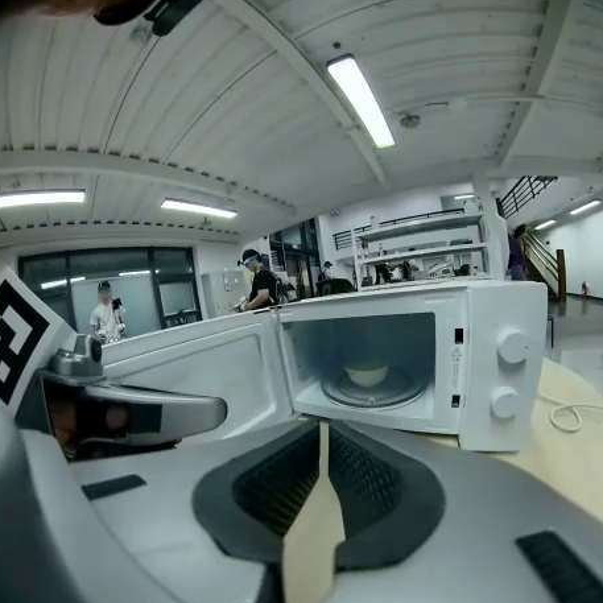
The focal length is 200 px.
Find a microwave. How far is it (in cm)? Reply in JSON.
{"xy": [454, 354], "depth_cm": 26.1}
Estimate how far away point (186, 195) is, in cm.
250.9
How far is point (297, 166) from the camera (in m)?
2.488
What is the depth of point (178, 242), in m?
3.635
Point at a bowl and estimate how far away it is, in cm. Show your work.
Location: (363, 375)
Edge pixels: (349, 375), (385, 375)
Apparent span = 385 − 349 = 36 px
Physical span ≈ 8.1 cm
Distance from the camera = focal length × physical span / apparent span = 200 × 8.1 / 36 = 45.0 cm
